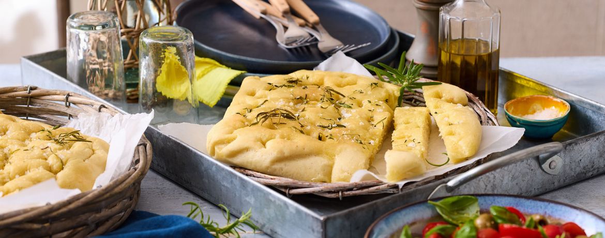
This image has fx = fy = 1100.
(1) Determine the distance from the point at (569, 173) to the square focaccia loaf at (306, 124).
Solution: 29.3cm.
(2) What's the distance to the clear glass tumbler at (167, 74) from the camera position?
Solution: 131.3cm.
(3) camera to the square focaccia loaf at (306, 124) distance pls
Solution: 118.8cm.
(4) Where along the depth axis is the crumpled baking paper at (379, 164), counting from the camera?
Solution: 117.1cm.
